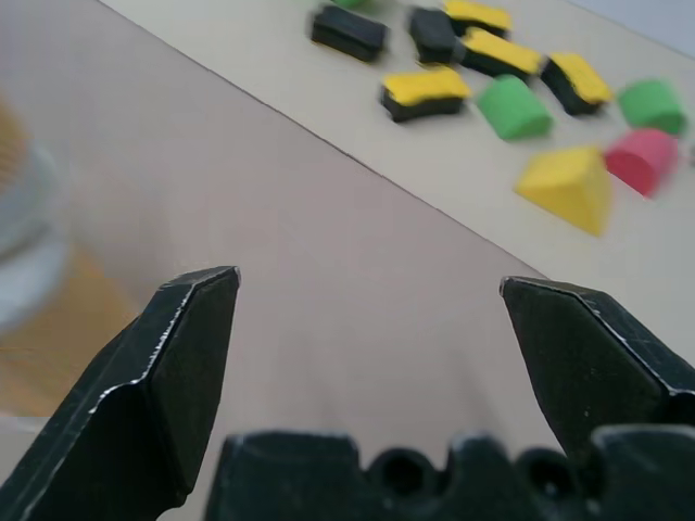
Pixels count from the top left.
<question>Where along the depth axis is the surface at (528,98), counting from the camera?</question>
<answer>Its depth is about 0.344 meters.</answer>
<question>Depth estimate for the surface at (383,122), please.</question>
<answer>Somewhere near 0.338 meters.</answer>
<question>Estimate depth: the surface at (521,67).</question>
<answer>I'd estimate 0.377 meters.</answer>
